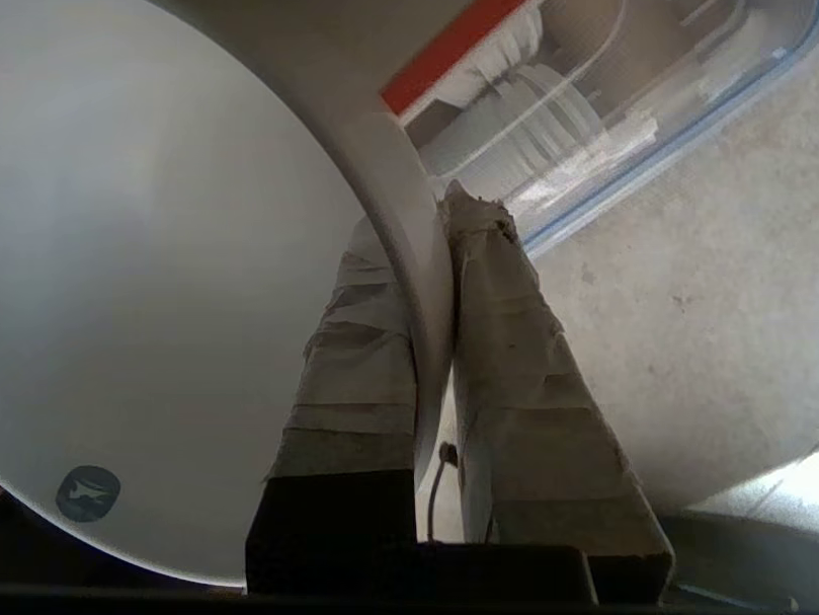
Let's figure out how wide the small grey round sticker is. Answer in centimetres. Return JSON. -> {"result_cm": 1}
